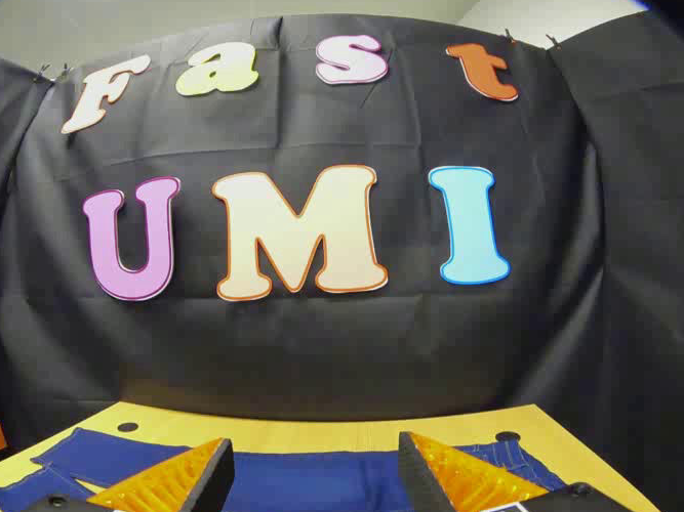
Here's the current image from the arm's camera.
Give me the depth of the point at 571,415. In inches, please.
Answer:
roughly 23.3 in
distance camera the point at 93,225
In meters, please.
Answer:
roughly 0.585 m
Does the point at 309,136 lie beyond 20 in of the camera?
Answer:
yes
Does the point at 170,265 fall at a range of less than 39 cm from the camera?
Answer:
no
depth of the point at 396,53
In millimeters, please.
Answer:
roughly 682 mm
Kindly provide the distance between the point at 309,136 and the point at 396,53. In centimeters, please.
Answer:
roughly 37.9 cm
